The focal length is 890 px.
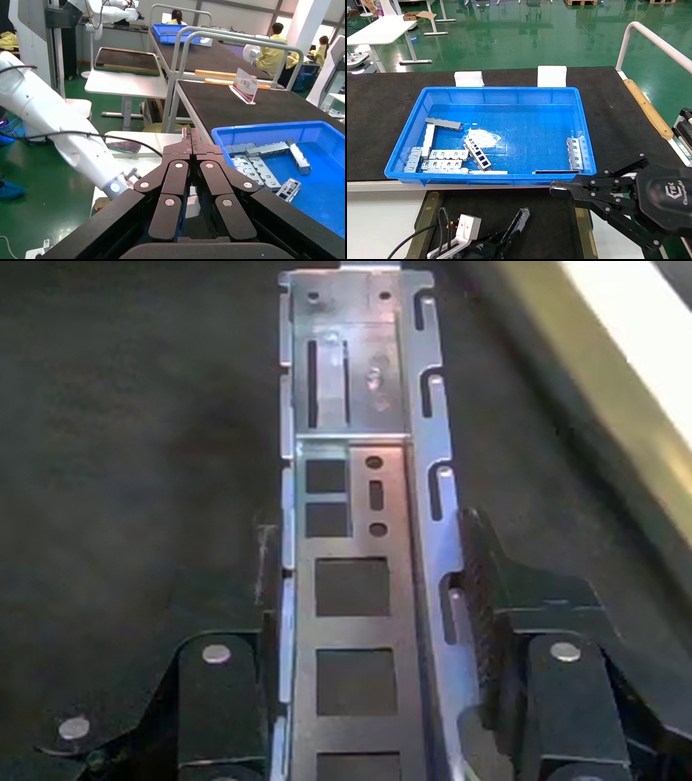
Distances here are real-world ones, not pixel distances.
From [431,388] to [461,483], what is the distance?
123mm

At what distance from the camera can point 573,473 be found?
34.2cm

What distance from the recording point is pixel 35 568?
8.87 inches

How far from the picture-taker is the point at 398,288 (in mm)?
206

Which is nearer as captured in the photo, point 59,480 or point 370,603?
point 370,603

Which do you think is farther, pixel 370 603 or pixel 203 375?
pixel 203 375

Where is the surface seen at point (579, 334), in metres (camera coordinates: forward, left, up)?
(0.377, -0.098, 0.078)

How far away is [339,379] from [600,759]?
11.4 cm

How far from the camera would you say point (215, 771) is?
0.328ft

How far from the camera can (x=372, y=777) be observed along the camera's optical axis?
148 millimetres

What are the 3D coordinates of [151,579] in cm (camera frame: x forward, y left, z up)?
(24.0, 5.3, -1.6)

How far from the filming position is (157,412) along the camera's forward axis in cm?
26.4

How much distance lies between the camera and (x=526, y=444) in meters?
0.336

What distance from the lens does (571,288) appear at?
0.389 m

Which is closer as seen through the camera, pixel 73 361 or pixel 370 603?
pixel 370 603

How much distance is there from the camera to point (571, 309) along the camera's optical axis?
1.254 feet

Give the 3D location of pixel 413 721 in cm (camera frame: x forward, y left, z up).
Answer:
(15.3, -1.1, -3.5)

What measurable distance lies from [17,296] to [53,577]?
89 millimetres

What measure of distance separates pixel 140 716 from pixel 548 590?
65 millimetres

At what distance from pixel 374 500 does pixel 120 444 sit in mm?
104

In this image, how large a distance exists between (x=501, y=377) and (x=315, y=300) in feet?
0.513
